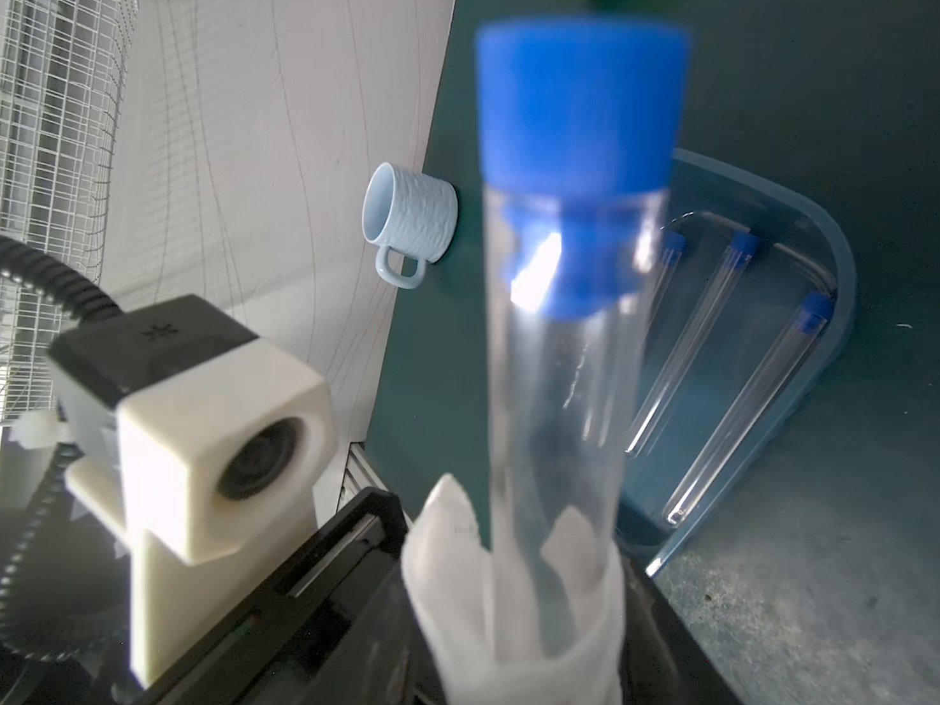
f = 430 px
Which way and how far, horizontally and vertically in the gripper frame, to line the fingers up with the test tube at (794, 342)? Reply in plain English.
Aligning the claw with the test tube at (794, 342) in the end effector's frame takes 0.158 m right and 0.022 m down.
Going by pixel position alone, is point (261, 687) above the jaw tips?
No.
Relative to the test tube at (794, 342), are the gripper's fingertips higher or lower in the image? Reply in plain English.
In the image, the gripper's fingertips appear lower than the test tube at (794, 342).
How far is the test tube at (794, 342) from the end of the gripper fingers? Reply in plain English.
The straight-line distance between the gripper tips and the test tube at (794, 342) is 0.224 m.
